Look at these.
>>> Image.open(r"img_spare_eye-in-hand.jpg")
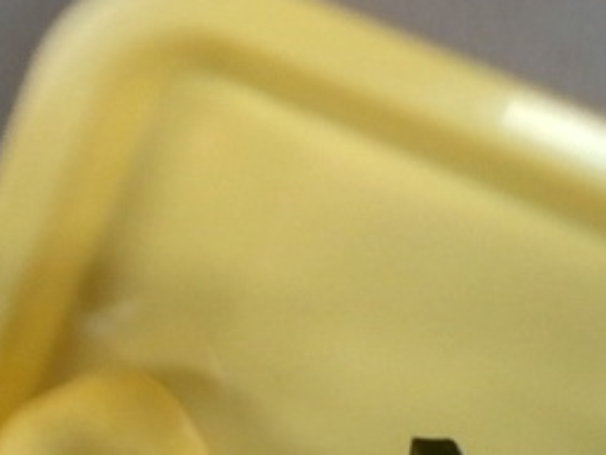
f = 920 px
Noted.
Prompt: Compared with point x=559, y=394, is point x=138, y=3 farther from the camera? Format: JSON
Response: {"value": false}

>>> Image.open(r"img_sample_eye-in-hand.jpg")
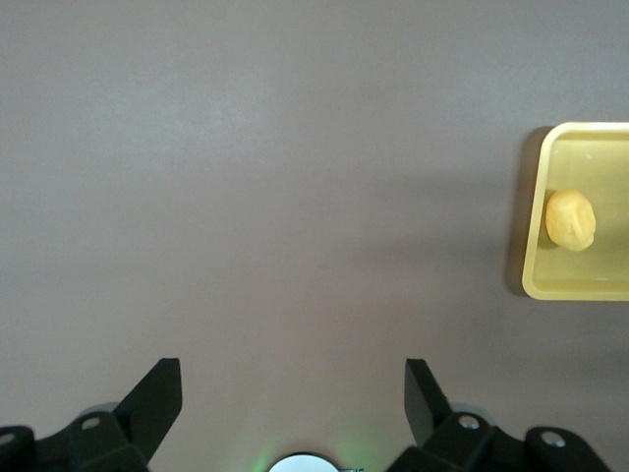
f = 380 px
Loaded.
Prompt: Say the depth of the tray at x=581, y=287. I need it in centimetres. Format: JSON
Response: {"value_cm": 58.5}

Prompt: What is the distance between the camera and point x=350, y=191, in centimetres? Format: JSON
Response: {"value_cm": 57.3}

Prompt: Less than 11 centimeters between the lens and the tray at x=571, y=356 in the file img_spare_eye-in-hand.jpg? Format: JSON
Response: {"value": false}

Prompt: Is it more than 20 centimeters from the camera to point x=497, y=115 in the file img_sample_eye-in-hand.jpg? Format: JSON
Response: {"value": true}

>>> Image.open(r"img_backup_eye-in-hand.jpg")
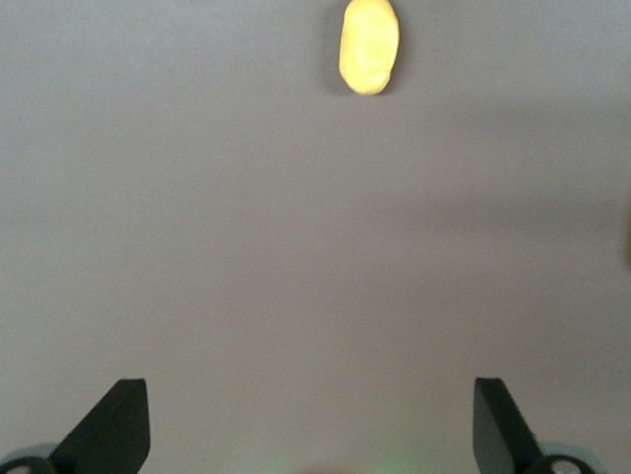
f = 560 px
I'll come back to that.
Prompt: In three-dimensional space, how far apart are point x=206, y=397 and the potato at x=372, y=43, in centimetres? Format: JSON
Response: {"value_cm": 46.3}

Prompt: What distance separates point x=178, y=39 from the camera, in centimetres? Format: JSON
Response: {"value_cm": 56.3}

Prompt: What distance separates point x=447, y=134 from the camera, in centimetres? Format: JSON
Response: {"value_cm": 56.7}

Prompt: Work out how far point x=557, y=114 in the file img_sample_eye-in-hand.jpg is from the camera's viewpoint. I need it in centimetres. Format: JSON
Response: {"value_cm": 53.7}

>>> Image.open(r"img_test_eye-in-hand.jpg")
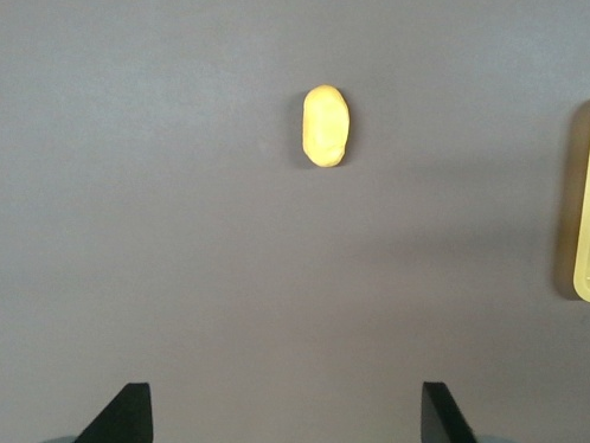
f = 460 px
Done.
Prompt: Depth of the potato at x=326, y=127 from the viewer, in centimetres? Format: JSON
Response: {"value_cm": 51.8}

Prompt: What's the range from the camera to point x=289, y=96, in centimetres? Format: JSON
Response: {"value_cm": 57.3}

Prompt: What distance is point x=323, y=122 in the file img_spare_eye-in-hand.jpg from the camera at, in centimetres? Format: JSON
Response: {"value_cm": 22.0}

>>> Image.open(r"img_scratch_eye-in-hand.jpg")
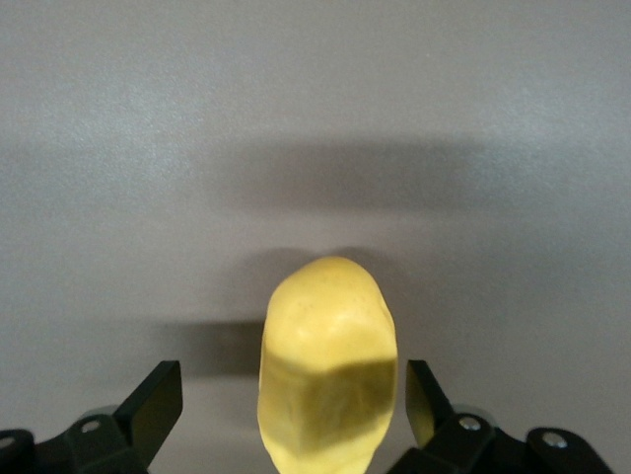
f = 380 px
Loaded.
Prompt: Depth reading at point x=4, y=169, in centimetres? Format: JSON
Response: {"value_cm": 15.3}

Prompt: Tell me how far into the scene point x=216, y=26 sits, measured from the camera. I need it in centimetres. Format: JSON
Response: {"value_cm": 14.6}

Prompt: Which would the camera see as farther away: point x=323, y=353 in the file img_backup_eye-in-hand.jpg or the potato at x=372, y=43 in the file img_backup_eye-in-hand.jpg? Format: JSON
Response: {"value": "point x=323, y=353 in the file img_backup_eye-in-hand.jpg"}

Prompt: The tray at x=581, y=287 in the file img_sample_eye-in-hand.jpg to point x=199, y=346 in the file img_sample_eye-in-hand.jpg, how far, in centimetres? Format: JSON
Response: {"value_cm": 62.1}

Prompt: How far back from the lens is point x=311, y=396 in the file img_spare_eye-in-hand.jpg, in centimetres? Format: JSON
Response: {"value_cm": 23.3}

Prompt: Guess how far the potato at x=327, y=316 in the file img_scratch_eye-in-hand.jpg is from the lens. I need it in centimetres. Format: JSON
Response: {"value_cm": 12.0}

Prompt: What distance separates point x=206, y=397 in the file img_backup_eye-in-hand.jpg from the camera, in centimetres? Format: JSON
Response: {"value_cm": 69.7}

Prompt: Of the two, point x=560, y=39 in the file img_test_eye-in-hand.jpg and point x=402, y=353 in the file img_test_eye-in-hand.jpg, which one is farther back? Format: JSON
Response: {"value": "point x=402, y=353 in the file img_test_eye-in-hand.jpg"}

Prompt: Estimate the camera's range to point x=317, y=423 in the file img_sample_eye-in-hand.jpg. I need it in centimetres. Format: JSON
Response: {"value_cm": 66.6}

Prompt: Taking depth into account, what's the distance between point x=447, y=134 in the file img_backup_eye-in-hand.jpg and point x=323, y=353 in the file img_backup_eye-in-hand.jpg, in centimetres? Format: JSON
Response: {"value_cm": 29.1}

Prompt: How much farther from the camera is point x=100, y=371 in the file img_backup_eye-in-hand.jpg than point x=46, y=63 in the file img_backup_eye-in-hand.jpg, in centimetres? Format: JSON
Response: {"value_cm": 11.6}

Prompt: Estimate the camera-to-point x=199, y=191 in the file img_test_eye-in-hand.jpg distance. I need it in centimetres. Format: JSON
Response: {"value_cm": 60.5}

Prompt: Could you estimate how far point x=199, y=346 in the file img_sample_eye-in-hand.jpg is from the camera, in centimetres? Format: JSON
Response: {"value_cm": 64.1}

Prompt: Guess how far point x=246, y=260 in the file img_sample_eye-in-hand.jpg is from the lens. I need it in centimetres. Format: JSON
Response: {"value_cm": 60.3}

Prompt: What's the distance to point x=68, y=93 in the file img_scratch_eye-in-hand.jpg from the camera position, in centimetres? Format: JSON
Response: {"value_cm": 14.9}

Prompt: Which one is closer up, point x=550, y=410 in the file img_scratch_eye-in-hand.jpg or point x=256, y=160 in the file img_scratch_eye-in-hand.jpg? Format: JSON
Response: {"value": "point x=256, y=160 in the file img_scratch_eye-in-hand.jpg"}

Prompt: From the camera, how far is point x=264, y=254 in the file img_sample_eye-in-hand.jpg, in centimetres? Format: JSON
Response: {"value_cm": 60.0}

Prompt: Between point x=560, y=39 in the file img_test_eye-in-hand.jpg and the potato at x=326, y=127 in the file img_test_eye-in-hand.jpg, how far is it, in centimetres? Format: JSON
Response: {"value_cm": 29.9}

